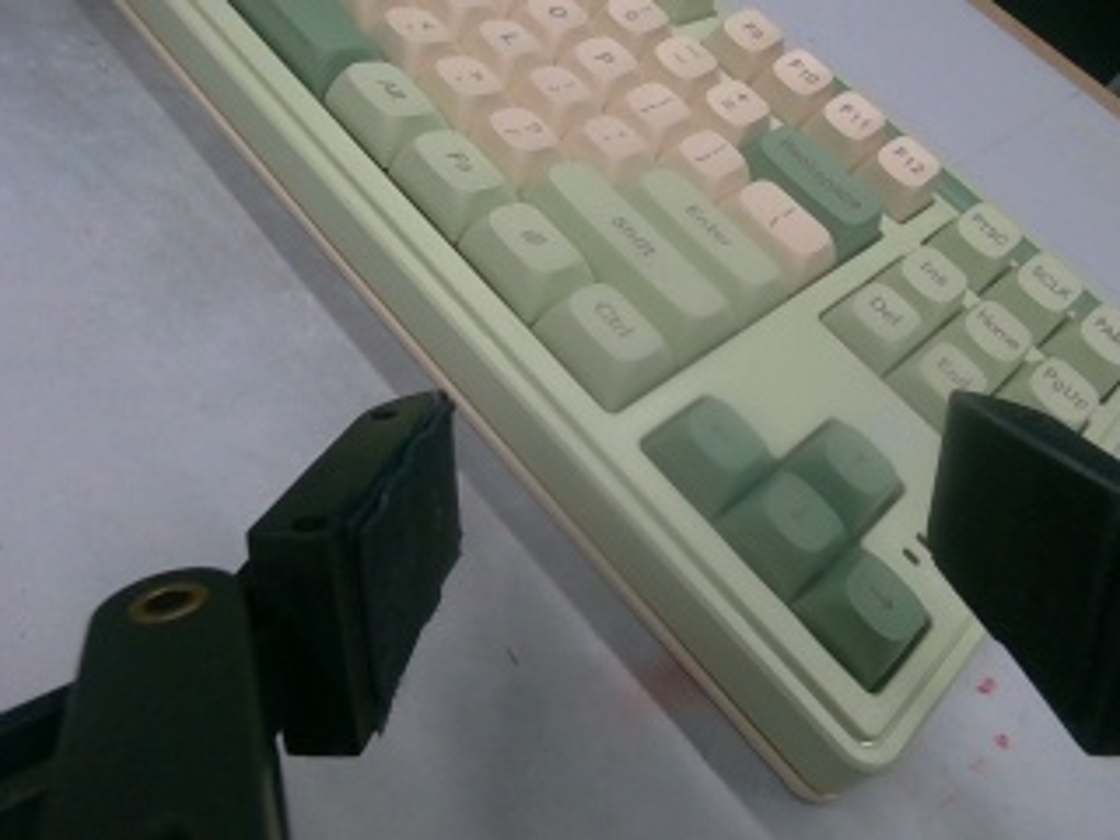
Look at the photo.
Query: To pick up the Ctrl key seen at [593, 327], how wide is it across? [m]
Result: Approx. 0.02 m.
Query: I'd like the distance from the camera to the keyboard seen at [701, 285]. [m]
Result: Approx. 0.15 m.
Query: What is the distance between the camera and the Ctrl key seen at [593, 327]? [m]
Result: Approx. 0.14 m.
